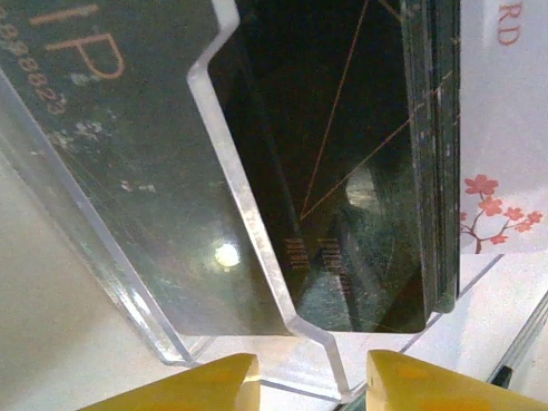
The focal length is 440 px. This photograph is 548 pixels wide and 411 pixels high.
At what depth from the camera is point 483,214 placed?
87 mm

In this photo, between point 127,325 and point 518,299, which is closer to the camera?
point 127,325

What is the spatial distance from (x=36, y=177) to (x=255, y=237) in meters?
0.040

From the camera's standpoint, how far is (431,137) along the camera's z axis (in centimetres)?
6.0

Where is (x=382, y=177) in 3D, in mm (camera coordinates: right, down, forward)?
(16, -4, 63)

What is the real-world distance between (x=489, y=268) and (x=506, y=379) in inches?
9.34

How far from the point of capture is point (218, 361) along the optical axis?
85 millimetres

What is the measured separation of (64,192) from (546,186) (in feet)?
0.294

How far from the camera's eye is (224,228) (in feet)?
0.241

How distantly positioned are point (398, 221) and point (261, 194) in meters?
0.022

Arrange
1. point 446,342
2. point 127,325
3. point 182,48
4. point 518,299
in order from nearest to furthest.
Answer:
point 182,48, point 127,325, point 446,342, point 518,299

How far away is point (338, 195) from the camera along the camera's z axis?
0.066 m

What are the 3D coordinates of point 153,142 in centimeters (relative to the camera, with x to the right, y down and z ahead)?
(-1.7, -0.9, 6.5)

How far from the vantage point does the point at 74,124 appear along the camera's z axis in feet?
0.217

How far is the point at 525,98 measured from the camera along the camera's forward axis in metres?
0.071

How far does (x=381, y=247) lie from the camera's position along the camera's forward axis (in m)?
0.071

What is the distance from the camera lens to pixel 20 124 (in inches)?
2.80

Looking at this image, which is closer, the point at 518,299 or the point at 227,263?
the point at 227,263

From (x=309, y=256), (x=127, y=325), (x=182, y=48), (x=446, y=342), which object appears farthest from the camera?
(x=446, y=342)

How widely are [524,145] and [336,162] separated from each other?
40 millimetres

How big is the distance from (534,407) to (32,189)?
0.090m

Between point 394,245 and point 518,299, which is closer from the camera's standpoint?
point 394,245

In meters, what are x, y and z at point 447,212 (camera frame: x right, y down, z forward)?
(0.028, 0.001, 0.069)
